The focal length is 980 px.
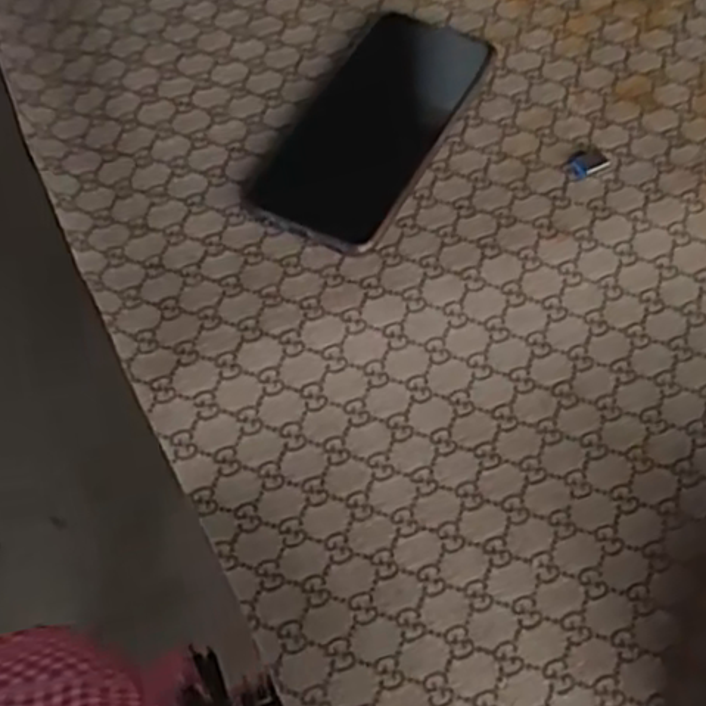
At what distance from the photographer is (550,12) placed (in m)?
0.60

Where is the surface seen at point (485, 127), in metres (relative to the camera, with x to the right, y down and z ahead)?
(0.076, -0.128, 0.551)

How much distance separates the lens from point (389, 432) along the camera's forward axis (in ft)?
1.54

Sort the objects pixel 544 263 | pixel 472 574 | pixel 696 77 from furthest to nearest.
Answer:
pixel 696 77, pixel 544 263, pixel 472 574

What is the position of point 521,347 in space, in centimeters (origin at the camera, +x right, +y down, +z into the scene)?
(8.4, -0.3, 48.6)

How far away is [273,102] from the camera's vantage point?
580 mm

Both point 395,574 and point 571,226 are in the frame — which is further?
point 571,226

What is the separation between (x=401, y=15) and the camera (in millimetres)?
607

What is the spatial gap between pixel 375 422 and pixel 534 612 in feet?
0.38

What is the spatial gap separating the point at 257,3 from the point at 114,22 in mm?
91

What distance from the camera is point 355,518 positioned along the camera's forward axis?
0.45m

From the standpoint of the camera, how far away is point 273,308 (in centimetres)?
49.6

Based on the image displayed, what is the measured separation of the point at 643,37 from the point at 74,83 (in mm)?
343

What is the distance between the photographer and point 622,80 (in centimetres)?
56.5

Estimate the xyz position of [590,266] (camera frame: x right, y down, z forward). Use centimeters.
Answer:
(12.3, -4.5, 50.1)

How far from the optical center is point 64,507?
1.29 metres

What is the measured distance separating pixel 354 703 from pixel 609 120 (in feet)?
1.12

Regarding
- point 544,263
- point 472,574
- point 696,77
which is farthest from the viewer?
point 696,77

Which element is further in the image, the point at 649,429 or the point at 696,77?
the point at 696,77

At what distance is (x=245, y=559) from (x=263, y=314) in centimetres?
12.2

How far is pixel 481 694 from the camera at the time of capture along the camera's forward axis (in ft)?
1.36

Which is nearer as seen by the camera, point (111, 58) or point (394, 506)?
point (394, 506)

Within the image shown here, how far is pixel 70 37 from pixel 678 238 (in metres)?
0.39
